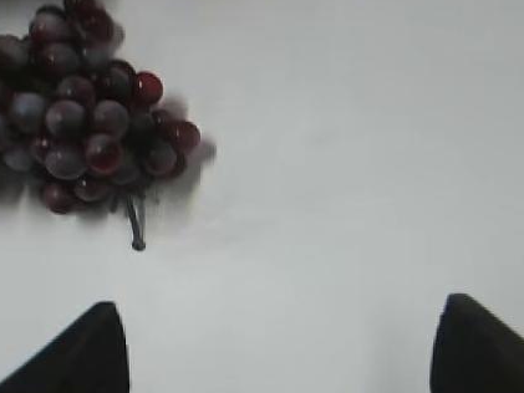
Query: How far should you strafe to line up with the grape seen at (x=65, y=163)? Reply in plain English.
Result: Roughly 3.5 in left.
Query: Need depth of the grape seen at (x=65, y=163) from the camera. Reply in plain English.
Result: Around 10.4 in.
